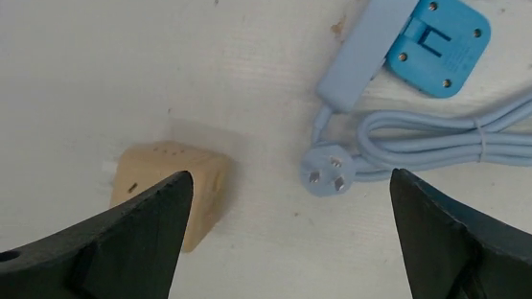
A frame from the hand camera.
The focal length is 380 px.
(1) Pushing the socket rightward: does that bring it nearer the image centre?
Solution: no
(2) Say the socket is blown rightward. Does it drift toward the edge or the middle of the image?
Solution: the edge
